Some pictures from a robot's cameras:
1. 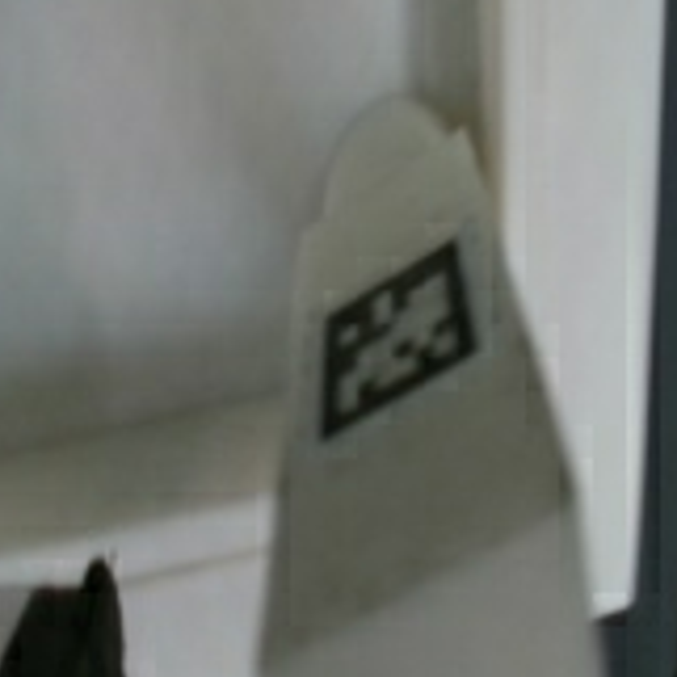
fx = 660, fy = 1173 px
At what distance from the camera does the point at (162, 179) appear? 6 in
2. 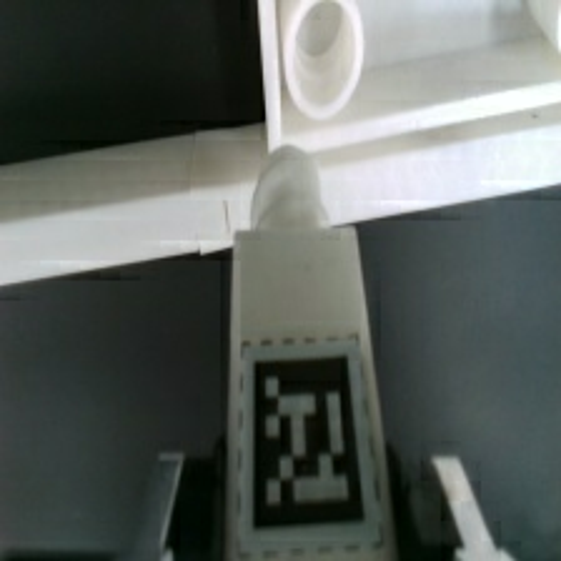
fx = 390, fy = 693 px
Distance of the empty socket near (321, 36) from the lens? 7 in
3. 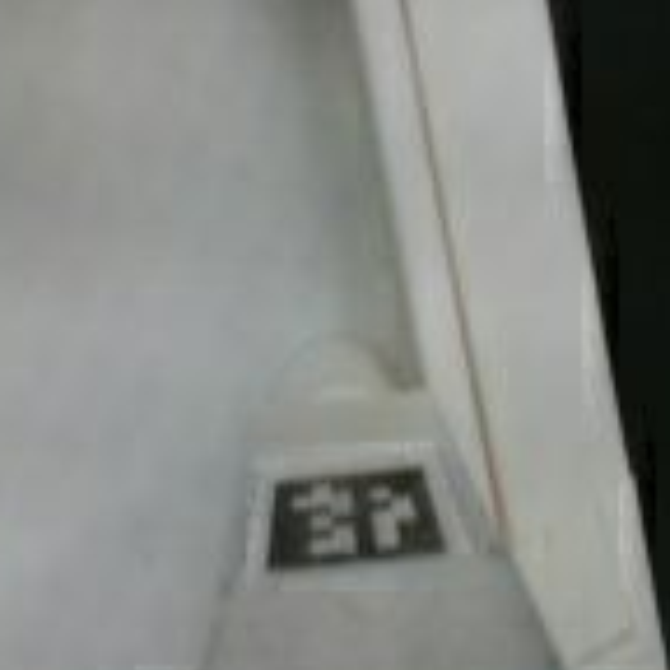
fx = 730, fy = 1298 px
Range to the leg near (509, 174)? 5 in
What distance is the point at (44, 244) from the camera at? 6 in
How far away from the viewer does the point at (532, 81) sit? 5 in
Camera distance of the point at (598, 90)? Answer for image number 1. 5 in
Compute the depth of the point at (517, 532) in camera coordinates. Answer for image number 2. 15 in
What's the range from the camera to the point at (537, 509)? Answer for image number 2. 15 in
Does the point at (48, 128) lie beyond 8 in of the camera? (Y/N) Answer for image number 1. N
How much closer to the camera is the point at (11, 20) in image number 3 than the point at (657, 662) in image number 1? 2 in
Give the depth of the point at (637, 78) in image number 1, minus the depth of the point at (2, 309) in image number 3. -1 in
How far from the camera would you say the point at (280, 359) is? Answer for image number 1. 6 in
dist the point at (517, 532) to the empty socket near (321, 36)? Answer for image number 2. 14 in
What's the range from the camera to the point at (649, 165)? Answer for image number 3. 6 in
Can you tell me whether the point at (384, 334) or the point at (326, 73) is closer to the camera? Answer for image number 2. The point at (326, 73)
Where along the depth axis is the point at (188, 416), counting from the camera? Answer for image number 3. 6 in
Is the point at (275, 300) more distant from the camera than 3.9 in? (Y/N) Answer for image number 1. Y
